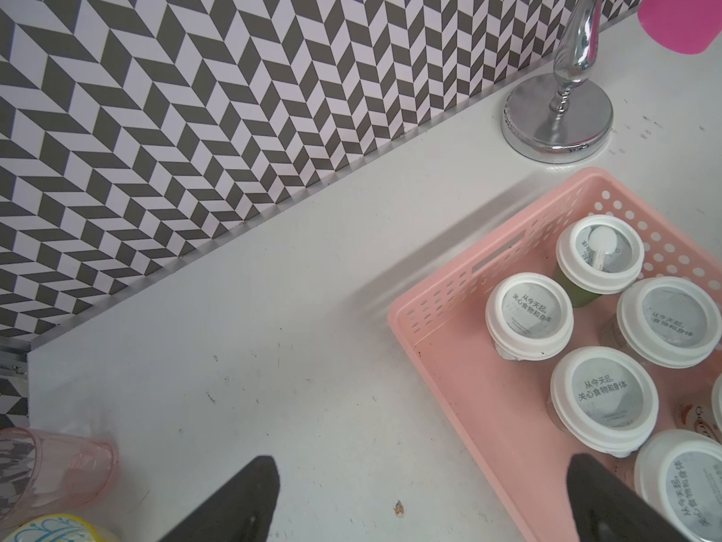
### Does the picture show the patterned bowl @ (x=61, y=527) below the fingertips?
Yes.

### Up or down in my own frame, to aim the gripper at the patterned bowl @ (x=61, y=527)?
Down.

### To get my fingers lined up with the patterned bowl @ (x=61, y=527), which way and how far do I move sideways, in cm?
Left: 26.7 centimeters.

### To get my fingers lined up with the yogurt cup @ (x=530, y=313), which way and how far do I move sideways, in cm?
Right: 11.2 centimeters.

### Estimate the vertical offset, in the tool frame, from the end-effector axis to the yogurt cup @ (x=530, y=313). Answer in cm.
Down: 5.1 centimeters.

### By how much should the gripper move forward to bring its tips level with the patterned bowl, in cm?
6.9 centimeters.

